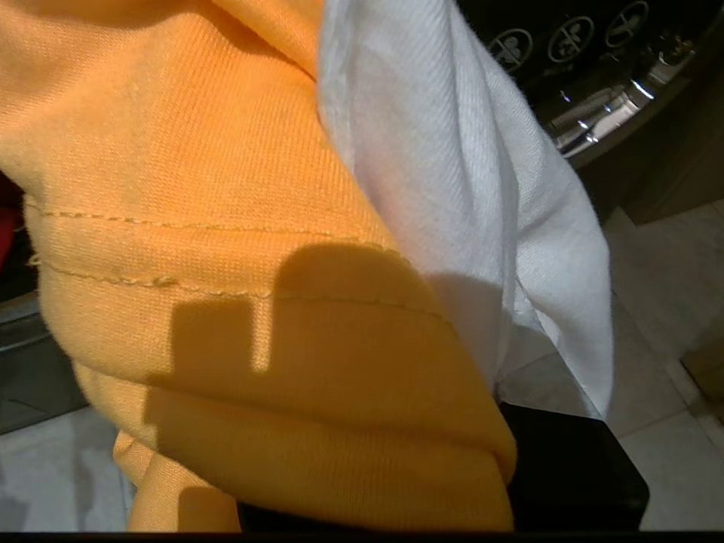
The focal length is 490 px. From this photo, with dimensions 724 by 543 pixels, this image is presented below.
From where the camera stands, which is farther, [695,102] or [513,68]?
[695,102]

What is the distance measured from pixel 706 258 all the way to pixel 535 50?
0.80m

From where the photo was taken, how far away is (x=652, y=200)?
100.6 cm

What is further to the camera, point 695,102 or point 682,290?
point 682,290

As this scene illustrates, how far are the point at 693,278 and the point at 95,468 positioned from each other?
1.25m

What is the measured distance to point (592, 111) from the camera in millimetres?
687

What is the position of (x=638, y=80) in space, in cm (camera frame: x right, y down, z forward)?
(38.0, -26.4, 66.0)

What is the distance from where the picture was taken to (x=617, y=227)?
3.594 ft

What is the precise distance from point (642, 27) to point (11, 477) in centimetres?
119.9

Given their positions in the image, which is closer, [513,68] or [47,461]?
[513,68]

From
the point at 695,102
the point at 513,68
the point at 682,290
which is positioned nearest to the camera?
the point at 513,68

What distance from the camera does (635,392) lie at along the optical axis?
92.0 cm

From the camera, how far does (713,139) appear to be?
0.83 m

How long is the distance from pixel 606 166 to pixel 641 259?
36.0cm

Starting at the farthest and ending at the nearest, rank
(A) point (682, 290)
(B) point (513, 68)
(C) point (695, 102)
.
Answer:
1. (A) point (682, 290)
2. (C) point (695, 102)
3. (B) point (513, 68)

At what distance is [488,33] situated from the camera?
0.50 metres

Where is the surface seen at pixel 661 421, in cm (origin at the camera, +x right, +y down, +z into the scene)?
(55.8, 27.9, 89.3)

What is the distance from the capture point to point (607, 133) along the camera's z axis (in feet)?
2.29

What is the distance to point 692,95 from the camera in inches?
28.75

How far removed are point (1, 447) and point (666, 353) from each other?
1276 millimetres

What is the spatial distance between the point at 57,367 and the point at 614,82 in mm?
916

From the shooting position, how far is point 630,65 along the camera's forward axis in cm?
63.5

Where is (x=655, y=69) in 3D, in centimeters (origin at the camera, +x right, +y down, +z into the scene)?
(39.6, -27.3, 64.6)
